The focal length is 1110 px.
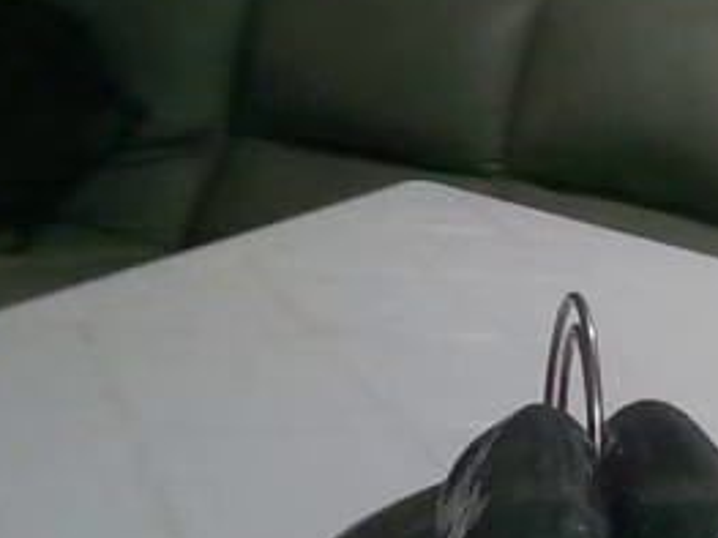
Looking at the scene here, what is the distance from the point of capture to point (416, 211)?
85.6cm

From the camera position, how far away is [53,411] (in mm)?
435

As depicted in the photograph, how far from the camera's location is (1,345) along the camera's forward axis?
19.31 inches

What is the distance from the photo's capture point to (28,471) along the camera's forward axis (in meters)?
0.387

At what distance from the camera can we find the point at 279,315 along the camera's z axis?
1.901 ft

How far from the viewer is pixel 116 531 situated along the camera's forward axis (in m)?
0.356

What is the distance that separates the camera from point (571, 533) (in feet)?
0.229
